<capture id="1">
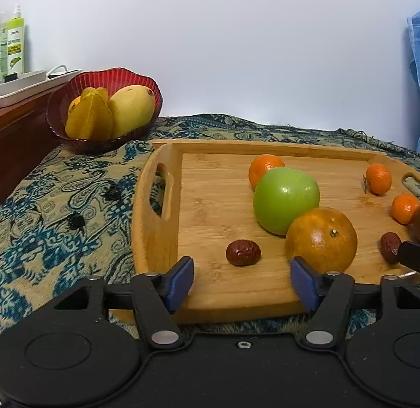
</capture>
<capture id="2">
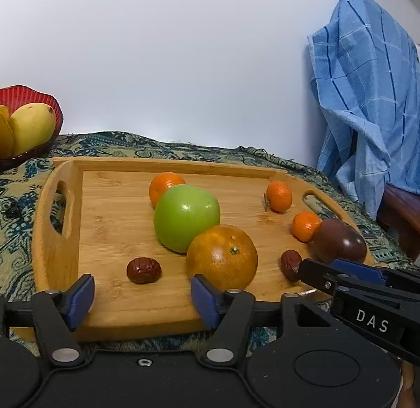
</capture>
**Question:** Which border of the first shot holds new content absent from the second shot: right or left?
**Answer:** left

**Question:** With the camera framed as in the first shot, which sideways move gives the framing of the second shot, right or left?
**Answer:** right

